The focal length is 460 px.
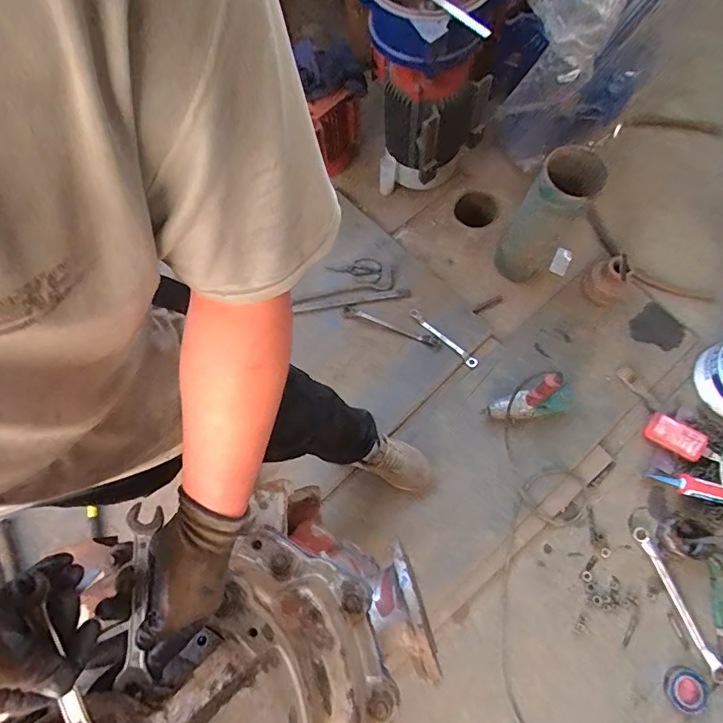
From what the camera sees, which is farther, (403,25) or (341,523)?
(341,523)

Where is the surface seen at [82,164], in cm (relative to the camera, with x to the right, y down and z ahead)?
(-11.7, -8.2, 19.1)

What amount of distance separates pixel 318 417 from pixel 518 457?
2.175ft

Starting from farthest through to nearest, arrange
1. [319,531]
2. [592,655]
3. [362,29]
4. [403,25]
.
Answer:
[362,29] → [592,655] → [403,25] → [319,531]

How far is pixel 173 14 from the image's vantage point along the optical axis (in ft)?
0.548

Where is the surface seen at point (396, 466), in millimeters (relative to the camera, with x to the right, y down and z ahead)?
(93, 280, 1218)

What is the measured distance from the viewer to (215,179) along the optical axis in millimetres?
236

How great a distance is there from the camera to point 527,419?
1.304m

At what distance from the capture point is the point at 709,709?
111.8 centimetres

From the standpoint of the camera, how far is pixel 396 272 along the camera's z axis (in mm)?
1436

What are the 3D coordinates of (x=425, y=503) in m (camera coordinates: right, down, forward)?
(0.177, 0.395, 1.270)

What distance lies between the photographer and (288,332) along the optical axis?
40.7 centimetres

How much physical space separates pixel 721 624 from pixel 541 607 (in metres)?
0.461

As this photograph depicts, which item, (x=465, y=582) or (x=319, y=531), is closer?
(x=319, y=531)

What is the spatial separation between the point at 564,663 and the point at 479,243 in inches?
47.36

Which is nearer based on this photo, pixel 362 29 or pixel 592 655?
pixel 592 655

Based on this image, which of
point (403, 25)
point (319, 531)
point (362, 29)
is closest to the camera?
point (319, 531)

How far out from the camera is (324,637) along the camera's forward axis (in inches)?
20.23

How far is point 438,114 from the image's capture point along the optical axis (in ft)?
3.927

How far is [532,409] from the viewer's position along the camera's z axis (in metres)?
1.275

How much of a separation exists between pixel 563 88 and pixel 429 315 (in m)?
0.705

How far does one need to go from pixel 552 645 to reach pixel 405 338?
0.905m

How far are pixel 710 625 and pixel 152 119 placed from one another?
161.1 centimetres
